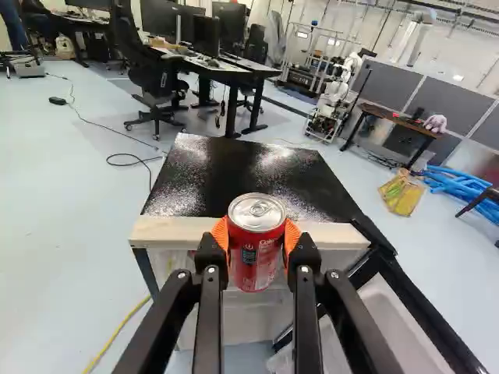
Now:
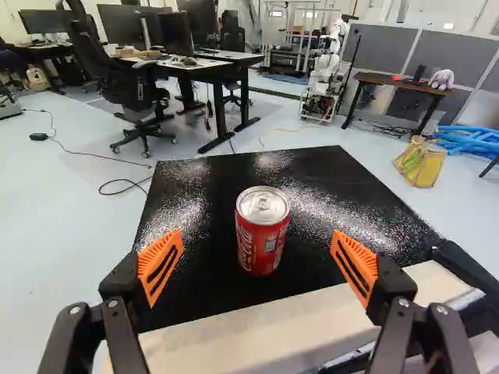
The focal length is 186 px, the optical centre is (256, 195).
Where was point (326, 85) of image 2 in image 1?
[332, 108]
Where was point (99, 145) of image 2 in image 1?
[113, 120]
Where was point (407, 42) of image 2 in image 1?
[411, 85]
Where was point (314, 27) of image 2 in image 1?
[334, 54]
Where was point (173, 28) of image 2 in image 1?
[204, 30]
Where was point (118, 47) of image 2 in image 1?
[150, 36]
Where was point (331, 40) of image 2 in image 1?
[343, 70]
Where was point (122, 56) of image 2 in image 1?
[153, 45]
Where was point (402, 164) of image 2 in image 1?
[386, 192]
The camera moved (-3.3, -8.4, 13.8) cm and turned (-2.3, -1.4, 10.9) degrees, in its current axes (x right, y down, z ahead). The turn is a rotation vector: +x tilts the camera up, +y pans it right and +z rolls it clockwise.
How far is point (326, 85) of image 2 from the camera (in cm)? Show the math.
In image 1: (332, 108)
Lens distortion: small
With the camera's turn undone = (332, 108) rotated by (2.3, 1.4, -10.9) degrees = (320, 84)
Parallax in x = 320 − 326 = -6 px, too small to triangulate
Estimated depth ≈ 245.1 cm
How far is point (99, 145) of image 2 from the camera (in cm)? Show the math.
In image 1: (113, 120)
Lens distortion: small
With the camera's turn undone = (113, 120) rotated by (2.3, 1.4, -10.9) degrees = (106, 141)
Parallax in x = 106 − 99 = 7 px, too small to triangulate
Estimated depth ≈ 199.2 cm
